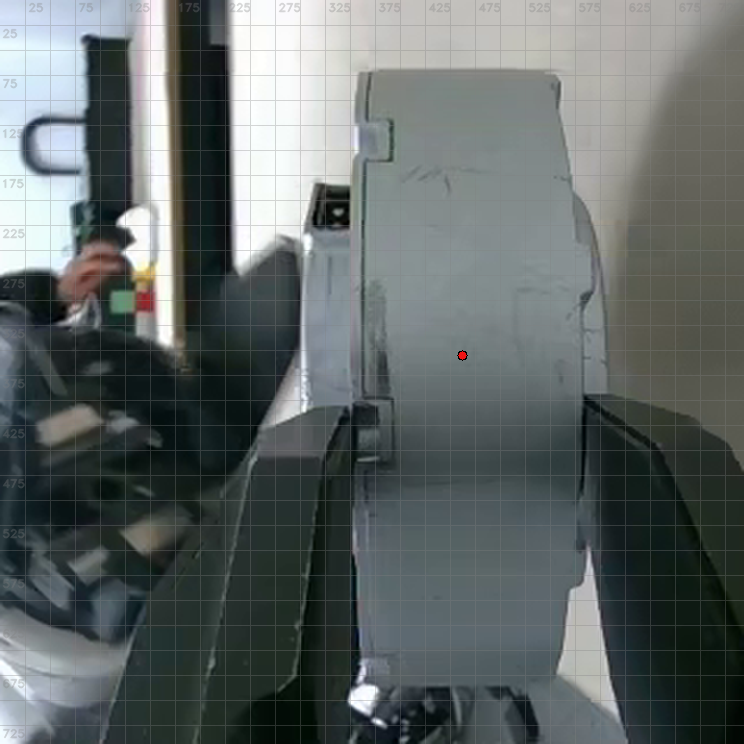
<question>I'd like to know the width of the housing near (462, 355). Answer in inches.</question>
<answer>about 1 in</answer>
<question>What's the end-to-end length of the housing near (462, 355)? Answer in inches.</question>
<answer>about 3 in</answer>
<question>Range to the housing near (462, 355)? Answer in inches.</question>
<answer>about 4 in</answer>
